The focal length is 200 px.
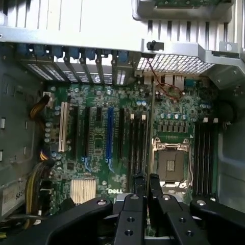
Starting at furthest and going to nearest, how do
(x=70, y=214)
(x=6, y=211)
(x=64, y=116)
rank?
(x=64, y=116), (x=6, y=211), (x=70, y=214)

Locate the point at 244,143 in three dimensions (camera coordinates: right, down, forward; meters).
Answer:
(0.188, 0.032, 0.301)

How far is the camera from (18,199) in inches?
11.64

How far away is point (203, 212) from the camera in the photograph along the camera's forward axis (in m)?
0.095

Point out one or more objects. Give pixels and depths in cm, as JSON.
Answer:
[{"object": "processor socket", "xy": [173, 163], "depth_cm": 37.2}]

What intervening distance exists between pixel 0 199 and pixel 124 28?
0.353 m

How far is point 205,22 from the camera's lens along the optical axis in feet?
1.338

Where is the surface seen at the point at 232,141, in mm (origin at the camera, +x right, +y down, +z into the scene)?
(190, 33, 337)

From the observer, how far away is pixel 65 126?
1.154 feet

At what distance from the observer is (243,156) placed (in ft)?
0.987

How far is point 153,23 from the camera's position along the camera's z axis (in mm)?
401

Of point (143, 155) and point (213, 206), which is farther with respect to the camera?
point (143, 155)

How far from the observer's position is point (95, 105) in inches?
14.61

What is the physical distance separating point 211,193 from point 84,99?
29.5 centimetres

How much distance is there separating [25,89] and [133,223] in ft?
0.893

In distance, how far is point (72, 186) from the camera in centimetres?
35.2

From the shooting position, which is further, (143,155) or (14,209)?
(143,155)
